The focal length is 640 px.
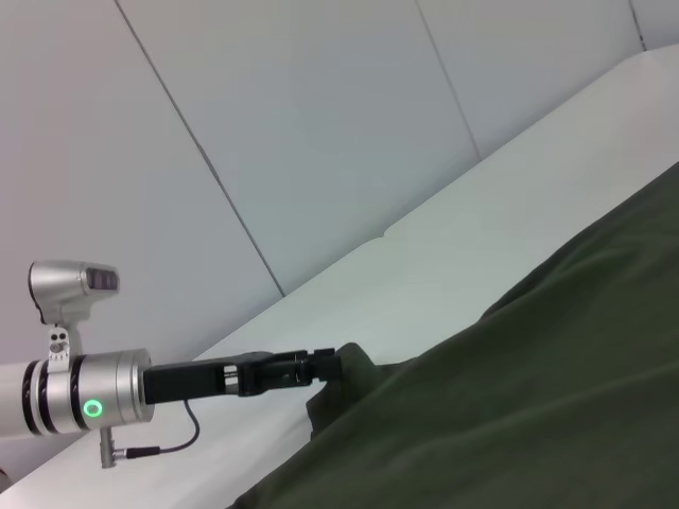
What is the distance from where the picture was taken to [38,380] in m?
0.454

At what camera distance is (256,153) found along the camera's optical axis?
85.0 cm

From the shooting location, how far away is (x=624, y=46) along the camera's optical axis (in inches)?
43.43

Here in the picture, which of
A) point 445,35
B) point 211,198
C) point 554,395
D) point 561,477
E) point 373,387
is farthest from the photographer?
point 445,35

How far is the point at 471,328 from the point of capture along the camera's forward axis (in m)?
0.524

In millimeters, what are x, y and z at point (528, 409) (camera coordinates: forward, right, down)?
(408, 116, 96)

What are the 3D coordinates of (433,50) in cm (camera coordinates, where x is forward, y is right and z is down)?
(95.1, 12.9, -30.6)

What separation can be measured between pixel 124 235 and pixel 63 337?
0.328 meters

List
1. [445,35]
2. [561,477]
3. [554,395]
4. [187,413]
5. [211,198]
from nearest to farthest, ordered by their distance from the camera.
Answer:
[561,477]
[554,395]
[187,413]
[211,198]
[445,35]

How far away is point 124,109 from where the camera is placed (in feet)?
2.513

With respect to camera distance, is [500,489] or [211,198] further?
[211,198]

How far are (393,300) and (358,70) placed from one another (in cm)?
37.4

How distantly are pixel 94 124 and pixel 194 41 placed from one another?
158 mm

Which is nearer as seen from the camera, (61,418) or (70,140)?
(61,418)

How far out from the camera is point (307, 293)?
84.7 centimetres

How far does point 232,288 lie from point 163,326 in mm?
100

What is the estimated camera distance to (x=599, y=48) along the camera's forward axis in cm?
108.6

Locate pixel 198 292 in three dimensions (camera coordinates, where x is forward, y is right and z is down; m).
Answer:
(0.842, -0.192, 0.045)

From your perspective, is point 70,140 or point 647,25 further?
point 647,25

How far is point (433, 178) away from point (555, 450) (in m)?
0.653

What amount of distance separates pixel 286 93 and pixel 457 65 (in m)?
0.283

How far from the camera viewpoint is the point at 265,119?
849 mm

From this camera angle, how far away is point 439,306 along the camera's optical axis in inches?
24.53
